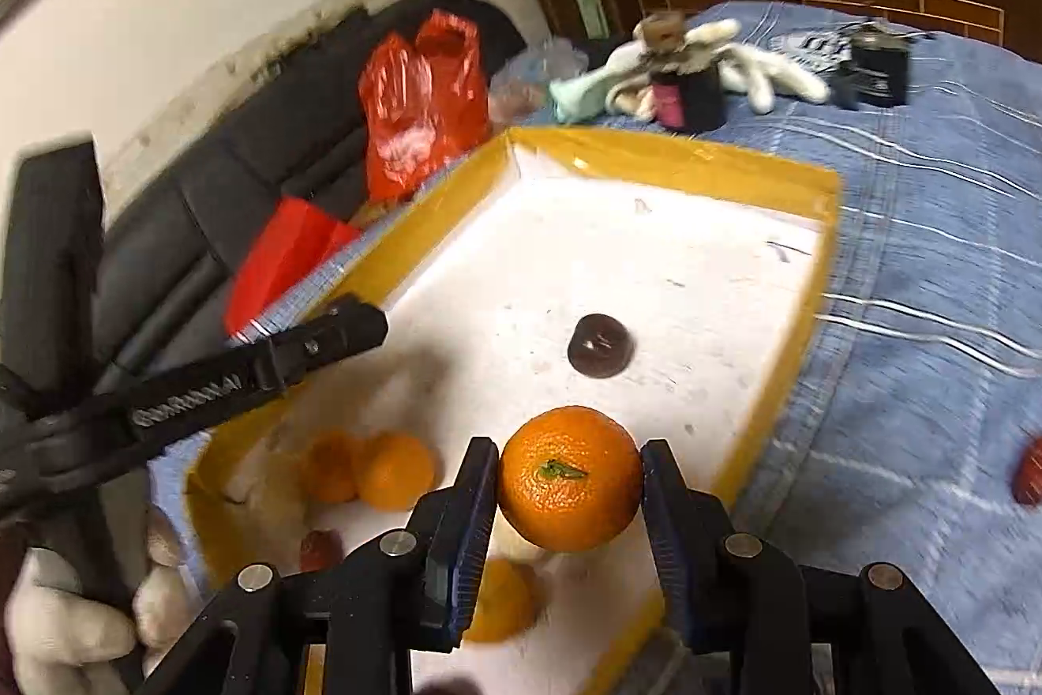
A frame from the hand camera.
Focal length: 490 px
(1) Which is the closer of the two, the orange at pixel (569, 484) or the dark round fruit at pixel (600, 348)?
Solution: The orange is the nearer one.
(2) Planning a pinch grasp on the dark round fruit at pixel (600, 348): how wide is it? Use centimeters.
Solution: About 2.7 cm, judging by the image.
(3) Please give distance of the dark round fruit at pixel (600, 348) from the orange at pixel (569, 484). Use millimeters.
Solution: My estimate is 106 mm.
